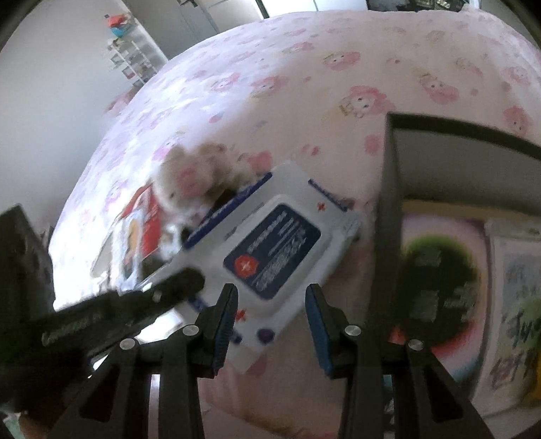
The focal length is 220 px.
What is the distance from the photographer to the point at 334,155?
25.5cm

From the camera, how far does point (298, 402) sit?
157mm

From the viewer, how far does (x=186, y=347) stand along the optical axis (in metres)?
0.065

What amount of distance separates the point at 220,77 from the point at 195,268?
540mm

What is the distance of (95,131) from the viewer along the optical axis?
1402 millimetres

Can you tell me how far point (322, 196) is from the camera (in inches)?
8.13

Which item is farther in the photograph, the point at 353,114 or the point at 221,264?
the point at 353,114

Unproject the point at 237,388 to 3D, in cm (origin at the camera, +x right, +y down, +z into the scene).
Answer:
(-3.6, 17.8, 18.1)

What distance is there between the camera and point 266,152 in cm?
29.5

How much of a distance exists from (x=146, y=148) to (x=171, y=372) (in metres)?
0.527

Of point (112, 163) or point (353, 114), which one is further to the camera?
point (112, 163)

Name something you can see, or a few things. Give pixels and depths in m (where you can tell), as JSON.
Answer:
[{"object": "tabletop", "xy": [309, 79], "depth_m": 0.348}, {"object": "wipes pack", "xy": [273, 245]}, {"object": "plush toy", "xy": [192, 181], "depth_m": 0.216}, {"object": "black box", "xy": [390, 210]}]

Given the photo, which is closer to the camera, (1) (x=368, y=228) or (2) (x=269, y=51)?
(1) (x=368, y=228)

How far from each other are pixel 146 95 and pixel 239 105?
0.719m

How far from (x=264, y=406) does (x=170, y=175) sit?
10.27 inches

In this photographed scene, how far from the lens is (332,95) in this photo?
307 mm

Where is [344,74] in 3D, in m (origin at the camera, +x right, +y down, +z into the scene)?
(0.136, -0.268, 0.325)

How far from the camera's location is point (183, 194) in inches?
8.35
